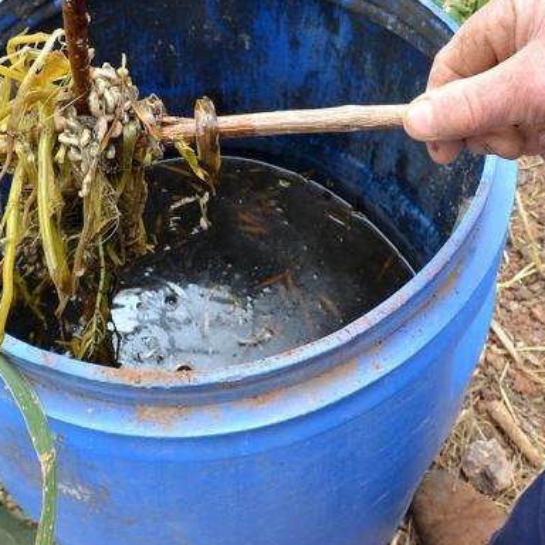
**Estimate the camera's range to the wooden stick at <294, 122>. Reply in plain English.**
Roughly 82.9 centimeters.

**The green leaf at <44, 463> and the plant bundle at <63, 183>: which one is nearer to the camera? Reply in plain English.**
The nearer one is the green leaf.

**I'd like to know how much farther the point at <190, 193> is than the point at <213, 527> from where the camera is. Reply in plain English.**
Roughly 45.7 centimeters farther from the camera.

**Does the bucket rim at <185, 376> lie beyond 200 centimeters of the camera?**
no

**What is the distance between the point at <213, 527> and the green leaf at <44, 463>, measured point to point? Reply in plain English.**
13.1 centimeters

